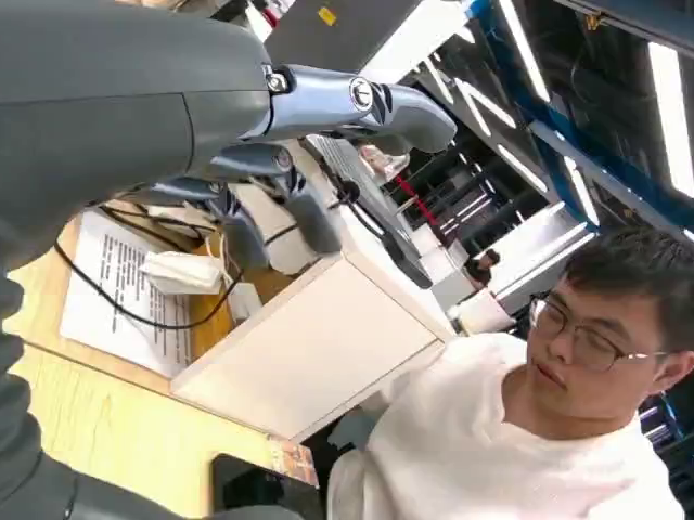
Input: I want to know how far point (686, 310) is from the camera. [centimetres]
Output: 42.0 centimetres
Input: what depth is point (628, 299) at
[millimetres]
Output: 425 millimetres
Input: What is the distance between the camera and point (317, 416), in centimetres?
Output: 52.5 centimetres
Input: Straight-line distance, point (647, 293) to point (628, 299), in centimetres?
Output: 1.6 centimetres
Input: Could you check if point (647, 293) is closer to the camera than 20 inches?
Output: Yes
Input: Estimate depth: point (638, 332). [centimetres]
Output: 42.7 centimetres
